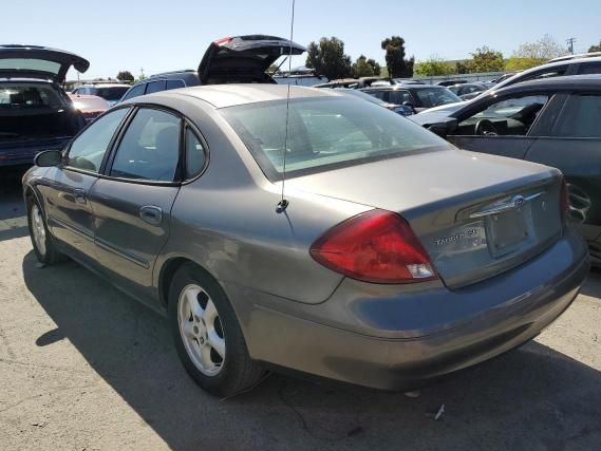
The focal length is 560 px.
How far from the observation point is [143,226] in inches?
123

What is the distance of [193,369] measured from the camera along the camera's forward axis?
9.79 ft

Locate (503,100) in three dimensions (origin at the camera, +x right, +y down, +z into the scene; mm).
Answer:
(1849, -1137, 5107)

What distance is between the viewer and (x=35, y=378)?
3229mm

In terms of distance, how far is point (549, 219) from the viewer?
281 centimetres

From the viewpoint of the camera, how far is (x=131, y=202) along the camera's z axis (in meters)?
3.26

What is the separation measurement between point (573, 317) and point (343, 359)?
218cm

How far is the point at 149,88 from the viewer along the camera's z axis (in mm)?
9383

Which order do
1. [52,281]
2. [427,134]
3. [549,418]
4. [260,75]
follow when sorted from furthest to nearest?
[260,75] > [52,281] > [427,134] > [549,418]

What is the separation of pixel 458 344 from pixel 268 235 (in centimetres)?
88

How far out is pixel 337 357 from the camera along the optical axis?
2207 millimetres

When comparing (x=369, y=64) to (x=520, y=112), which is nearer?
(x=520, y=112)

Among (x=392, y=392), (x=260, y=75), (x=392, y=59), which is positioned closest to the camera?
(x=392, y=392)

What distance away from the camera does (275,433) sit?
8.61ft

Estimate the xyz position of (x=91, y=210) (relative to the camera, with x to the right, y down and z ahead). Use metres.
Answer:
(-1.39, -0.10, 3.75)

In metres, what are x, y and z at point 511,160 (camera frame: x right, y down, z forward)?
(1.14, -0.35, 3.02)

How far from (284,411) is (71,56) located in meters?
6.97

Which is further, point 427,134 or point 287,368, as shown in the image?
point 427,134

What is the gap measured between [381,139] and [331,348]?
1.38 metres

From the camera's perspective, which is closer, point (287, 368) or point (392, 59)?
point (287, 368)

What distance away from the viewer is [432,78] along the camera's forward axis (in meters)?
34.1

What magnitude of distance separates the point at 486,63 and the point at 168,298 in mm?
53116

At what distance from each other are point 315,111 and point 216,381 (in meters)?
1.62
